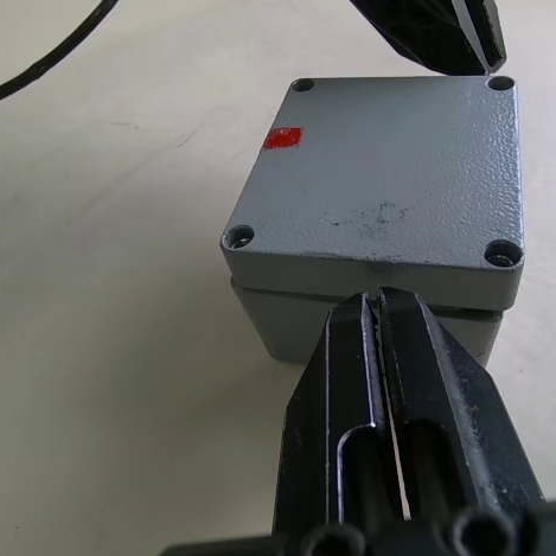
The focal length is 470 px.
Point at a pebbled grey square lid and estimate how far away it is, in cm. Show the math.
Pixel: (383, 183)
Edge pixels: (241, 193), (521, 193)
Span in the image = 521 − 241 = 280 px
Real span ≈ 6.8 cm
Depth = focal length × real span ÷ span in the image = 470 × 6.8 ÷ 280 = 11.4 cm
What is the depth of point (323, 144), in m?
0.125
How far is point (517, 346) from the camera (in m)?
0.160
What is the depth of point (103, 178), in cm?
23.6
